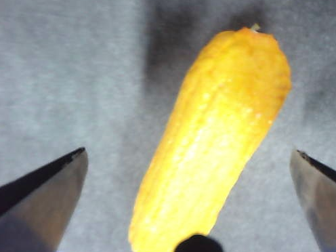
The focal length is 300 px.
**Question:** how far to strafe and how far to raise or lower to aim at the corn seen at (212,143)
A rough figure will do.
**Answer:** 0.01 meters right, then 0.01 meters up.

